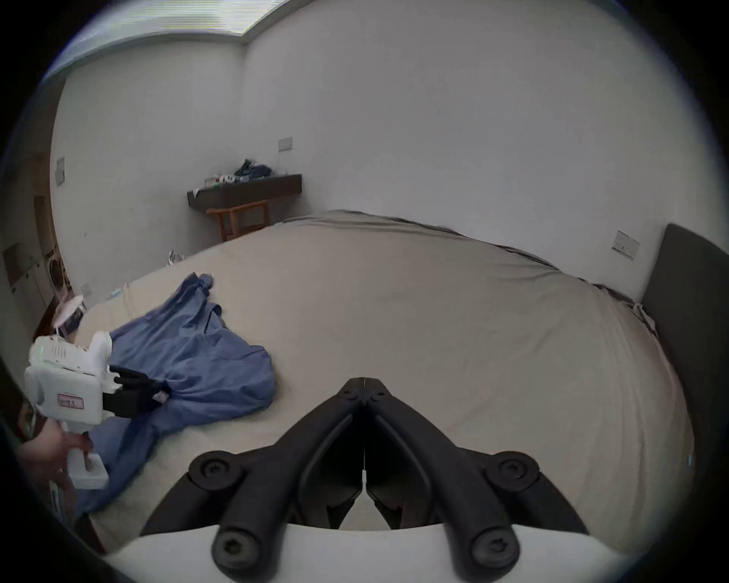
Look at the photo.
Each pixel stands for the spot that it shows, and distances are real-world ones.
### Measure the straight-line distance from the point at (193, 176) to the point at (320, 185). A rough figure will do.
1.3 m

### Give the depth of the point at (460, 115) relative to the camera. A rough figure will do.
0.7 m

### How much farther than the point at (273, 240) is the point at (281, 116) from the camera? A rough figure will do.
0.4 m

